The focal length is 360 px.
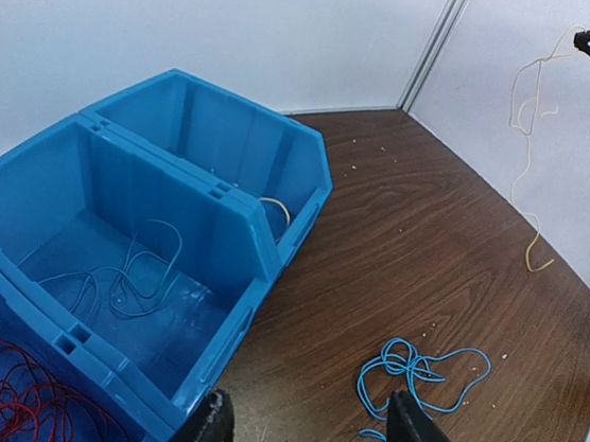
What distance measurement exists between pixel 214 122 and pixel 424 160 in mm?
431

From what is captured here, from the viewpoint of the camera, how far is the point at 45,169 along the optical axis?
0.268m

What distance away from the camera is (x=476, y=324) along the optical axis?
0.396 m

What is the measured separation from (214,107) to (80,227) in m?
0.203

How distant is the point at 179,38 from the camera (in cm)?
44.0

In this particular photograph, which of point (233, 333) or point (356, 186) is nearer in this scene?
point (233, 333)

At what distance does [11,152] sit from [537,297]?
692mm

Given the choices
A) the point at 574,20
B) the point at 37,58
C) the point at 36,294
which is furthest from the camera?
the point at 574,20

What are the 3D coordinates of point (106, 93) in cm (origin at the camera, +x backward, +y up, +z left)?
(-43.2, 17.8, 26.5)

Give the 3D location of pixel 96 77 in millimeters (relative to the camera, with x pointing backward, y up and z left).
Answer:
(-406, 193, 270)

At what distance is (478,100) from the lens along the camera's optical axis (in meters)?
0.709

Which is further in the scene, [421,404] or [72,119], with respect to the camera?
[421,404]

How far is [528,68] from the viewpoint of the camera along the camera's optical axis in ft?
1.945

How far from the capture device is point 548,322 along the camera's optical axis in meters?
0.436

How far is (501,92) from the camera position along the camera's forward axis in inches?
25.95

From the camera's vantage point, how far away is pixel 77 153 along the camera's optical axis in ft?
0.986

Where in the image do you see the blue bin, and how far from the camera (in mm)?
(224, 197), 265 mm

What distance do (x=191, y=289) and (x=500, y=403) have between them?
1.175 ft
